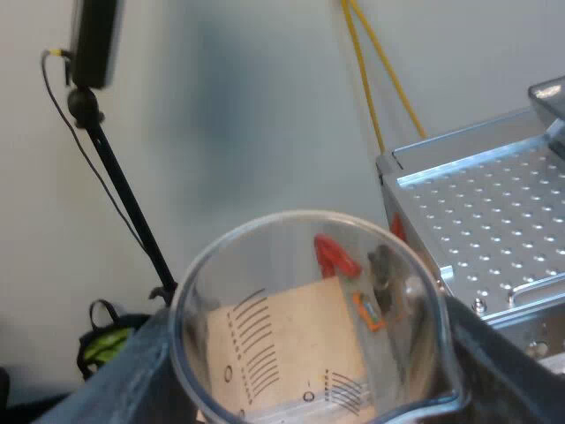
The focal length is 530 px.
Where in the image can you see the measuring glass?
[300, 335]

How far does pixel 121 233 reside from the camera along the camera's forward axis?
4.597ft

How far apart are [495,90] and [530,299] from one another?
103.5 cm

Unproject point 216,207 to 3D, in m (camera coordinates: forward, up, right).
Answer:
(1.386, 0.048, -0.189)

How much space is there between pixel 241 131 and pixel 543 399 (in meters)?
1.239

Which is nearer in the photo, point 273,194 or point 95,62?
point 95,62

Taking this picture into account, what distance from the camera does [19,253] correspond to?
1.412 m

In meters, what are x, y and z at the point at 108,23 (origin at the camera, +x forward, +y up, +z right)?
(0.739, 0.277, -0.248)

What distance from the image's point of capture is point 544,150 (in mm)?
517

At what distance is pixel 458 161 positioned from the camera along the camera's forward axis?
535 mm

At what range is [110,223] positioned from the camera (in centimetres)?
138.2

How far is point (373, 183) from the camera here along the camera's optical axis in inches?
54.87

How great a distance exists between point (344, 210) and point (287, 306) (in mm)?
1301

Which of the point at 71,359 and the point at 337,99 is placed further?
the point at 71,359

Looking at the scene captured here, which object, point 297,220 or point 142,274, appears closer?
point 297,220

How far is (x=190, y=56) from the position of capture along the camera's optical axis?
3.851 ft

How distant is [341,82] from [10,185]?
827mm

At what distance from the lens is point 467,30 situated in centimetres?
122.1
